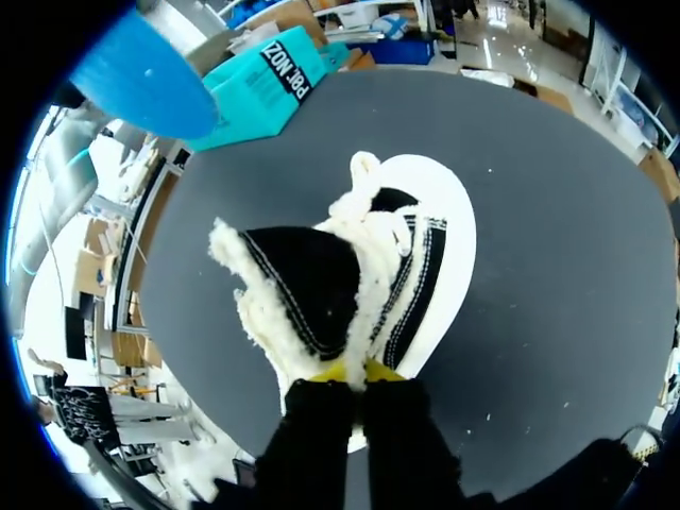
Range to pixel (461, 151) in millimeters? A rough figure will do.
Roughly 214 mm

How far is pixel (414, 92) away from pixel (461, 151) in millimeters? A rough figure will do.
Roughly 149 mm

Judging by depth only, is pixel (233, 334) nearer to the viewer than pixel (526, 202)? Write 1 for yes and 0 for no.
0

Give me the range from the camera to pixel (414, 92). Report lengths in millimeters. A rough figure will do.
Roughly 258 mm

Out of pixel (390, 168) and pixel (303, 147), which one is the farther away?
Pixel (303, 147)

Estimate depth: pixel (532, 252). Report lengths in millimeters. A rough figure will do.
Roughly 169 mm

